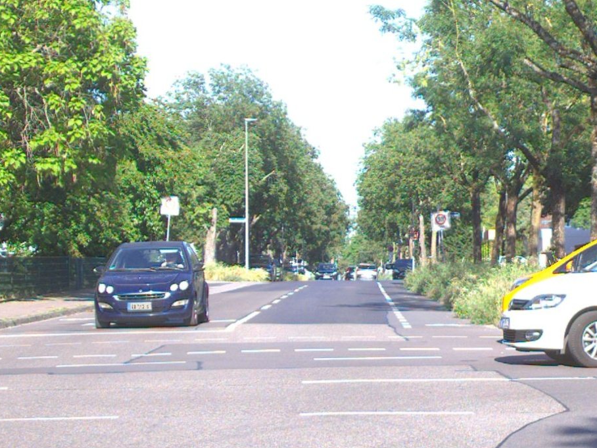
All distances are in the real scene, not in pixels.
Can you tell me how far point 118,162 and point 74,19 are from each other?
539cm

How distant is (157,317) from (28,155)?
54.5 feet

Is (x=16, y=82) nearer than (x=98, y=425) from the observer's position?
No

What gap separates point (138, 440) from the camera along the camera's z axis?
16.4 metres

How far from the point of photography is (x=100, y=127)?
53.1 meters

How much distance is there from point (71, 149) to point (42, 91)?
1.54 metres

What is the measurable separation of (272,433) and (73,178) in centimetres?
4846

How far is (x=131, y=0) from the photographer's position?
52941 mm

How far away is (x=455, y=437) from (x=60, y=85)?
3943 centimetres

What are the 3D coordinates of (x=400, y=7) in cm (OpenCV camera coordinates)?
(258, -543, 5698)

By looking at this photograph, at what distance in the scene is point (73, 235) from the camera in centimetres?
7830

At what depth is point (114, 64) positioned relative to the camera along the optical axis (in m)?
53.3

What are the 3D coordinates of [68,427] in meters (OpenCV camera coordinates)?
(-1.80, 1.58, 17.67)

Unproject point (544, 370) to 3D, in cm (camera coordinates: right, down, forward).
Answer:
(262, 155, 2401)

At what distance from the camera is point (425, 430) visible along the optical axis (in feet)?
54.9

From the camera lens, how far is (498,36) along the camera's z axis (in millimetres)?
64205

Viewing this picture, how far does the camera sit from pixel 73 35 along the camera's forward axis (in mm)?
57643

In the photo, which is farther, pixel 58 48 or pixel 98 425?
pixel 58 48

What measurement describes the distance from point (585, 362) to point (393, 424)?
796cm

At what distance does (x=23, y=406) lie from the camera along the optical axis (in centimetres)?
2001
